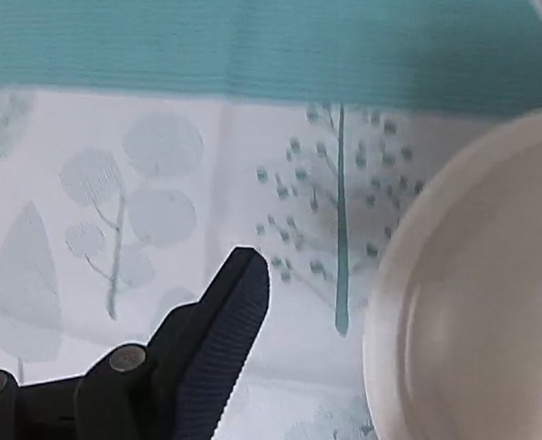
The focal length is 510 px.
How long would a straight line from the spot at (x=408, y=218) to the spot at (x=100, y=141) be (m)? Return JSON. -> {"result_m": 0.163}
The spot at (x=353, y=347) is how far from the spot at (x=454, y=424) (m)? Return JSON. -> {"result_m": 0.059}
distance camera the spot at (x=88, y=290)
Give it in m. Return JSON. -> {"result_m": 0.255}
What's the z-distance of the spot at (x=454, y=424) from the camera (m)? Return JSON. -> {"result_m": 0.212}
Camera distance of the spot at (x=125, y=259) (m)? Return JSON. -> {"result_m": 0.252}
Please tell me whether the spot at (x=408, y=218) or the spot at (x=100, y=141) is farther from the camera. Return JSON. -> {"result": "spot at (x=100, y=141)"}
